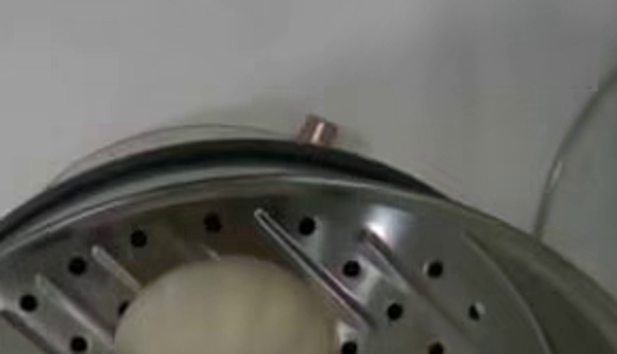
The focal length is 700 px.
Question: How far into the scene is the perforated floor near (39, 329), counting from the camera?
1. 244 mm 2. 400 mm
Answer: 1. 244 mm

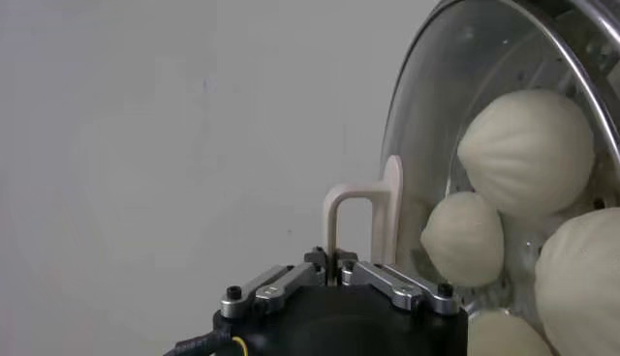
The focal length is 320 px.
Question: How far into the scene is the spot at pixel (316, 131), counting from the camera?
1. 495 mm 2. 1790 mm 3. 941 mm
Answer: 1. 495 mm

